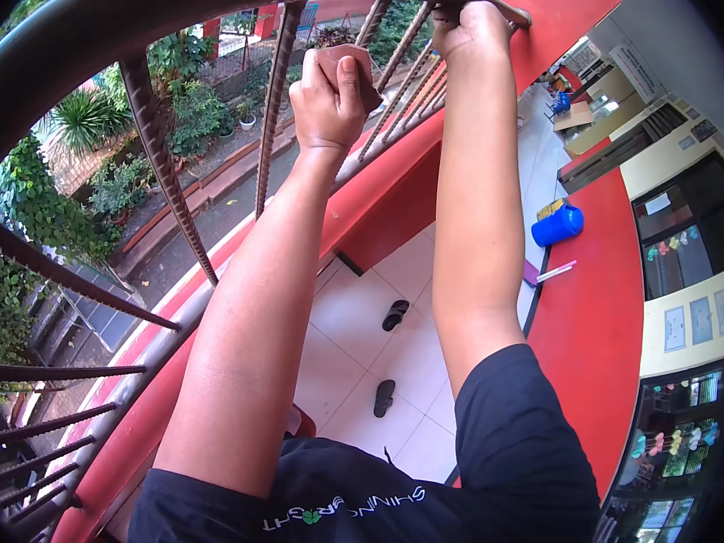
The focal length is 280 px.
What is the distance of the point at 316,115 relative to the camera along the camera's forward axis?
25.1 centimetres

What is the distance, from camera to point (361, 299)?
1901 millimetres

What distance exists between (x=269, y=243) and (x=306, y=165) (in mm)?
99

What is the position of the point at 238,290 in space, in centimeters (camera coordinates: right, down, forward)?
(-9.0, 1.4, 19.0)

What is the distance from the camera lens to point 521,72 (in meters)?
0.661

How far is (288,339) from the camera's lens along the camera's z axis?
0.206 m

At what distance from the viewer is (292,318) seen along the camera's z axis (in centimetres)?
21.2

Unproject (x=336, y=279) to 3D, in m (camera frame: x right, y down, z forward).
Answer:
(-0.174, 0.053, 1.916)

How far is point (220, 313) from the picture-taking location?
0.180m

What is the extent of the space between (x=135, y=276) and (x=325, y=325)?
513.2 centimetres

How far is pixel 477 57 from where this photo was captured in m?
0.160

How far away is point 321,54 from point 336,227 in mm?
430

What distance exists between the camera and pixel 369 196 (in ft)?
2.238

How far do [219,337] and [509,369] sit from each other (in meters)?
0.223

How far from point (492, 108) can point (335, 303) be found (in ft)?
5.784

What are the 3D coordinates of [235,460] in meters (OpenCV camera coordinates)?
(-0.078, 0.118, 0.130)

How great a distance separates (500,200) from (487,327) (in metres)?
0.112

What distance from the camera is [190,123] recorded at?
3916mm
